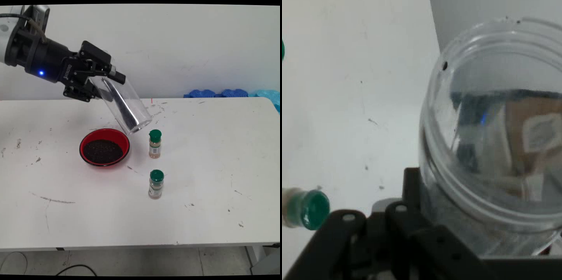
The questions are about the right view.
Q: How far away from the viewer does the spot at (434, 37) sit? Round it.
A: I'd estimate 82 centimetres.
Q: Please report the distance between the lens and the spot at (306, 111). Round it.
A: About 53 centimetres.
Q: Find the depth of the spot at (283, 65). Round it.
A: Roughly 50 centimetres.
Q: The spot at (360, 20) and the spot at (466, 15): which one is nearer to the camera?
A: The spot at (360, 20), it seems.
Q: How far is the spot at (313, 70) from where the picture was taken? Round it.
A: 55 centimetres or so.
